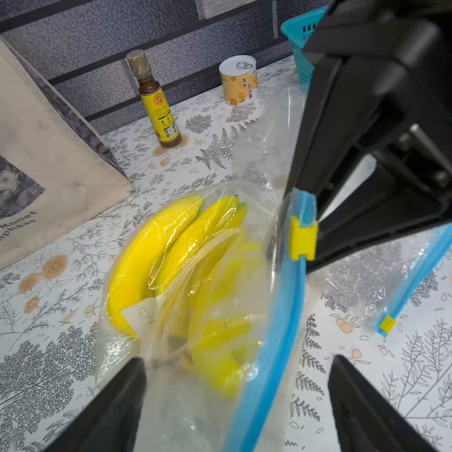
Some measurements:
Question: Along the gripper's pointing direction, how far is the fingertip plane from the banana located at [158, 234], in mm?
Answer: ~134 millimetres

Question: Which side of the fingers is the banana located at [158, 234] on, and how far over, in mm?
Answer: Left 66 millimetres

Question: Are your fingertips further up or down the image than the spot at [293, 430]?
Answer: Up

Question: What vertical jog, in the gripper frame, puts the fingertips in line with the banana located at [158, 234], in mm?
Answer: Down 21 millimetres

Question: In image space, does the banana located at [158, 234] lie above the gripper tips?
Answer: Yes

